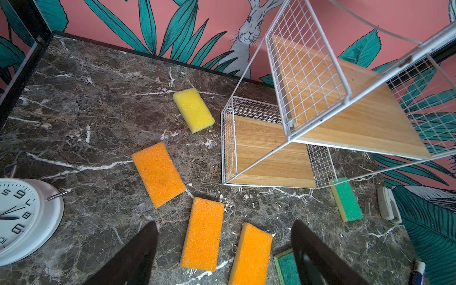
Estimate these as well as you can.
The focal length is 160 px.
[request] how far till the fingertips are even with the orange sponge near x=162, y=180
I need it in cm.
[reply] Approx. 20.0 centimetres.
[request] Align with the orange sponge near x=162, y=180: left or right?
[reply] Left.
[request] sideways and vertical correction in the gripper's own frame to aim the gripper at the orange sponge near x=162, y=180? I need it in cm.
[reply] Left by 12.9 centimetres, then down by 13.7 centimetres.
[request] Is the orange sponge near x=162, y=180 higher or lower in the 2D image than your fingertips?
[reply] Higher.
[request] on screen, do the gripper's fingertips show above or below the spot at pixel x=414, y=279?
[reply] Above.
